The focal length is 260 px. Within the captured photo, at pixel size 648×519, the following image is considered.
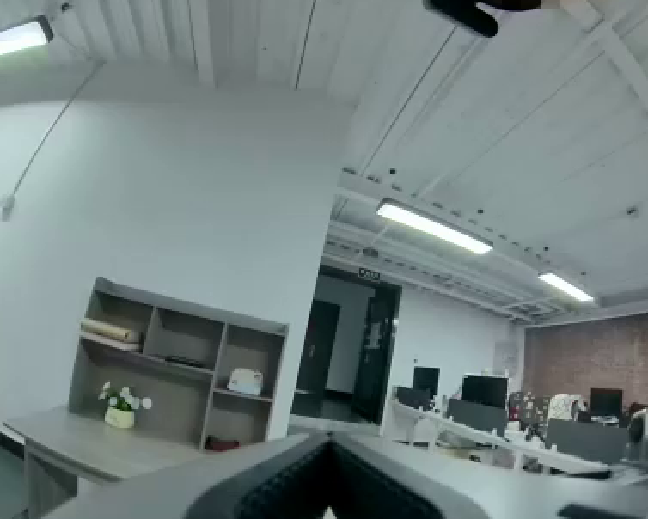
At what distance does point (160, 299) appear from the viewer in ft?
3.359

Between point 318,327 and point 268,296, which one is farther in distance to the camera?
point 318,327

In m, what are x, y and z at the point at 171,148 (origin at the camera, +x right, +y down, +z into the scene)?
(-0.826, -0.636, 1.302)

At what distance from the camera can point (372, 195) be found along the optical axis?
2429mm

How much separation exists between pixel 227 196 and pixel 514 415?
9.271 feet

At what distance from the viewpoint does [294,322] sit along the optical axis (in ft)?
3.802

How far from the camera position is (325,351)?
411.9cm

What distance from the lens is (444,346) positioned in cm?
425.6

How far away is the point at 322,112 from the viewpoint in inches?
65.29

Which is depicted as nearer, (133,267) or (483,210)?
(133,267)

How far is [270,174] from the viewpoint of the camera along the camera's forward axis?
1.389m

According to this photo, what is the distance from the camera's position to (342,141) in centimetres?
161.0

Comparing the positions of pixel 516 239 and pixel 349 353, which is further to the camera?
pixel 349 353

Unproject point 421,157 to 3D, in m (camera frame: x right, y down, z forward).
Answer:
(0.801, -0.871, 2.084)

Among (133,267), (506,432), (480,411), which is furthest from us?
(480,411)

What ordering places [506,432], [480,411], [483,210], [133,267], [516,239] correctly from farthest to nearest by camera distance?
[516,239] > [483,210] > [480,411] > [506,432] > [133,267]

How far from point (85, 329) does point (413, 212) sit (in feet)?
7.215

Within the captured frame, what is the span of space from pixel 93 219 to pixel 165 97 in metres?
0.891

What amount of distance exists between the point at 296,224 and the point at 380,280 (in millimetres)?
3287

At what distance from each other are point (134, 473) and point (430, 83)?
91.60 inches

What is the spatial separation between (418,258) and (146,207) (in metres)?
3.225

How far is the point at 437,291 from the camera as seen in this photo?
456.6cm

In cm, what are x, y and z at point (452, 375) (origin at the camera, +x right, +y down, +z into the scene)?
(237.5, 204.1, 410.0)
